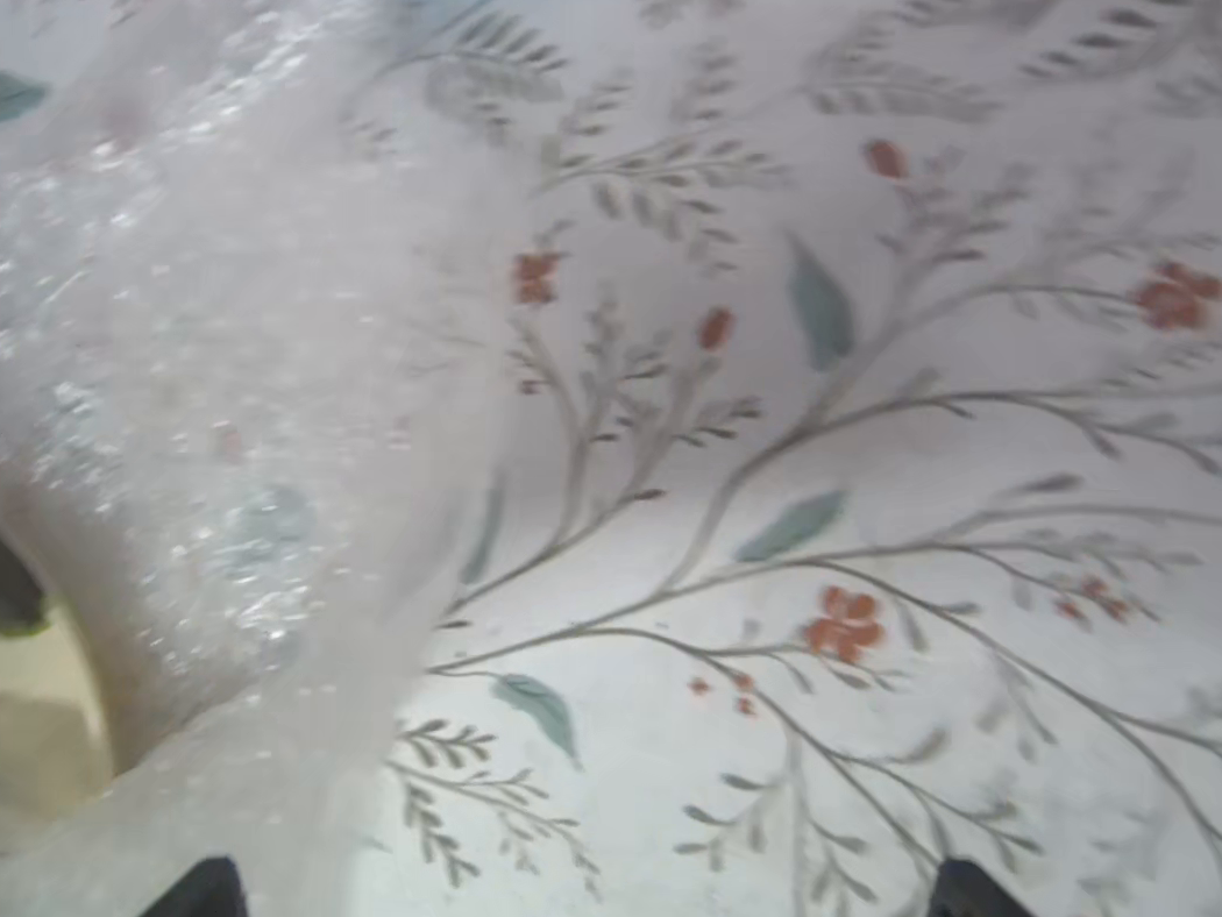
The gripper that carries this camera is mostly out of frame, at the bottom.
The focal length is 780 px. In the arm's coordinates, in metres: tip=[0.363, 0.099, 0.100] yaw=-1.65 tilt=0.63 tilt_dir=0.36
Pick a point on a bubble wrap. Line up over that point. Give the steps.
Bubble wrap: at (173, 350)
Spot straight below the gripper: (706, 742)
Gap right in the image ≈ -0.154 m
Gap up in the image ≈ 0.094 m
Image right, in the arm's axes = (cos(yaw), sin(yaw)) = (cos(-1.65), sin(-1.65)) = (-0.079, -0.997)
Image up, in the arm's axes = (-sin(yaw), cos(yaw)) = (0.997, -0.079)
Move = gap right · image right + gap up · image up = -0.154 · (-0.079, -0.997) + 0.094 · (0.997, -0.079) = (0.106, 0.146) m
Target = tip + move = (0.363, 0.099) + (0.106, 0.146) = (0.469, 0.245) m
Distance to move = √(0.106² + 0.146²) = 0.180 m
Lined up already (within 0.02 m)? 0.180 ≥ 0.02, so no
